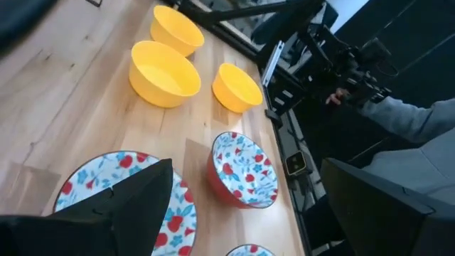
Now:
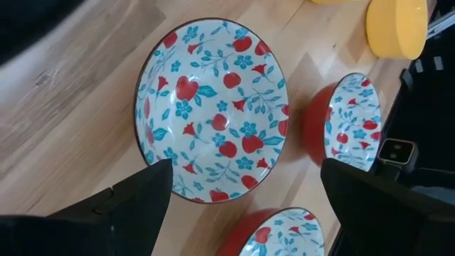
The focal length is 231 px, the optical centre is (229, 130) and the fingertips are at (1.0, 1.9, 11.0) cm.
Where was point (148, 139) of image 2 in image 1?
out of view
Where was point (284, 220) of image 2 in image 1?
out of view
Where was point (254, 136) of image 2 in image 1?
[174, 216]
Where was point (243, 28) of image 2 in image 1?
[120, 152]
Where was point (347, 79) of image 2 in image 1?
[218, 140]
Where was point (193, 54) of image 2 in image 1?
[94, 187]
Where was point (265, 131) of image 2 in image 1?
[179, 208]
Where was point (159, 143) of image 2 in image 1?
out of view
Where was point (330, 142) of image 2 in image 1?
[243, 186]
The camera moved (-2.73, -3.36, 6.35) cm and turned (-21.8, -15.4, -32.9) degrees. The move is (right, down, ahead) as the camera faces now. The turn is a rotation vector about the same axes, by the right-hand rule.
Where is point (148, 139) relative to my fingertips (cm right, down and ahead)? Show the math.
Match in image 1: out of view, so can't triangulate
Depth ≈ 13.8 cm
Right of the camera = (x − centre x) × depth ÷ focal length = (148 − 229) × 13.8 ÷ 231 = -4.8 cm
Down from the camera = (y − centre y) × depth ÷ focal length = (139 − 130) × 13.8 ÷ 231 = 0.5 cm
From the fingertips = (right, down, depth) − fingertips = (-4.8, 0.5, 13.8) − (1.0, 1.9, 11.0) = (-5.8, -1.4, 2.8) cm
Between the fingers? no
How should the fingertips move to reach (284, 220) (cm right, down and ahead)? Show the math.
Match in image 1: out of view, so can't triangulate
Depth ≈ 23.6 cm
Right of the camera = (x − centre x) × depth ÷ focal length = (284 − 229) × 23.6 ÷ 231 = 5.6 cm
Down from the camera = (y − centre y) × depth ÷ focal length = (220 − 130) × 23.6 ÷ 231 = 9.2 cm
From the fingertips = (right, down, depth) − fingertips = (5.6, 9.2, 23.6) − (1.0, 1.9, 11.0) = (4.6, 7.3, 12.6) cm
Between the fingers? no
